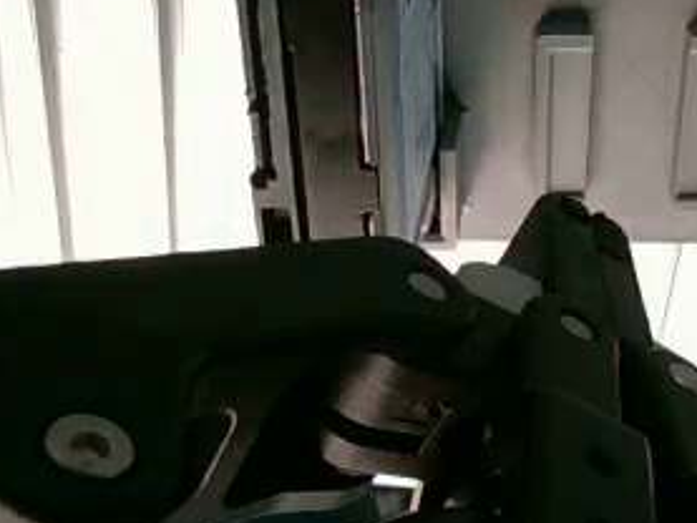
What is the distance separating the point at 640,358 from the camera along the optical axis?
0.402 ft

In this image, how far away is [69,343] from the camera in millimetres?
89

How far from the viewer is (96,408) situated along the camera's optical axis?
8.3 cm

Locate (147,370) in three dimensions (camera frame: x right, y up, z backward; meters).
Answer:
(-0.017, -0.010, -0.089)

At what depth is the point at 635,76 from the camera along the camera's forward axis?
12.34 inches

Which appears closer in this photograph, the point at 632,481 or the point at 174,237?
the point at 632,481

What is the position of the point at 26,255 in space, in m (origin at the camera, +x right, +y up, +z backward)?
(-0.116, 0.001, -0.384)

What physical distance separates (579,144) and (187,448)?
25.3cm

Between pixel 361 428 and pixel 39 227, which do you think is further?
pixel 39 227

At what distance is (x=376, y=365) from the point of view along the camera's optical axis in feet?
0.362

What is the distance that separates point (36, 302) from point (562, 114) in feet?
0.814

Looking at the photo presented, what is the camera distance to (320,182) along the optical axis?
0.186 metres

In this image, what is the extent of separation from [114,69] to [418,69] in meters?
0.135

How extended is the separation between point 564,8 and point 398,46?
117 mm

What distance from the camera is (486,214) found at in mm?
342

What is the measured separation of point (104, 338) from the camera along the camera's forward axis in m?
0.091

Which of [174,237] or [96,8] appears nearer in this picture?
[96,8]
